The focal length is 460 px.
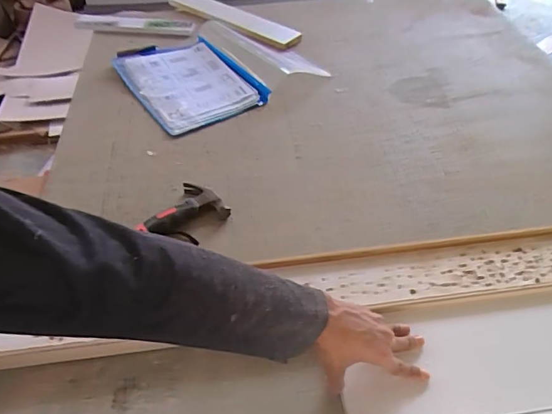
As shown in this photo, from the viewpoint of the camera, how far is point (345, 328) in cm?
53.5

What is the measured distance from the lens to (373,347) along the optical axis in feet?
1.751

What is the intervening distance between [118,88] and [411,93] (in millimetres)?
689

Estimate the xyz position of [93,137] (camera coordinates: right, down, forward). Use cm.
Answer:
(-39.8, -15.2, 101.5)

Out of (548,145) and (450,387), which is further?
(548,145)

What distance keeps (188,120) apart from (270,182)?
0.261 metres

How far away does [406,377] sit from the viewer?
573 mm

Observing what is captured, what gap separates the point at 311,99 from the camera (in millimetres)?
1063

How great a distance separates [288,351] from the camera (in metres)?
0.504

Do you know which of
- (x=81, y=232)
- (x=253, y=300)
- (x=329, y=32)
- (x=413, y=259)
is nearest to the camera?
(x=81, y=232)

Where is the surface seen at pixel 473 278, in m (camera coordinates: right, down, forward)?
(0.296, 0.108, 0.694)

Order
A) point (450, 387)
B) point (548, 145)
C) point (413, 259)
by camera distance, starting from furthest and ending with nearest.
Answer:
point (548, 145) → point (413, 259) → point (450, 387)

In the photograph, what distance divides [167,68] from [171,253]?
33.82 inches

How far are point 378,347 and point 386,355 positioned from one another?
0.013 m

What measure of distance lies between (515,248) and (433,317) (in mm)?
198

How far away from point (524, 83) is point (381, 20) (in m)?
0.401

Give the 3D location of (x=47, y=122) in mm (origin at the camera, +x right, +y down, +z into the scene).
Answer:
(-1069, -398, 2181)

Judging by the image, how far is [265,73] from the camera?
1.132 m

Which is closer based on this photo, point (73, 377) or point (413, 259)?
point (73, 377)

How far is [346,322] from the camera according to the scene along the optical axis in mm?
535

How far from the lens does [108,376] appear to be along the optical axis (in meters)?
0.608

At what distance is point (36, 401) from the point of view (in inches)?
22.96

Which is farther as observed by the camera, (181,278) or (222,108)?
(222,108)
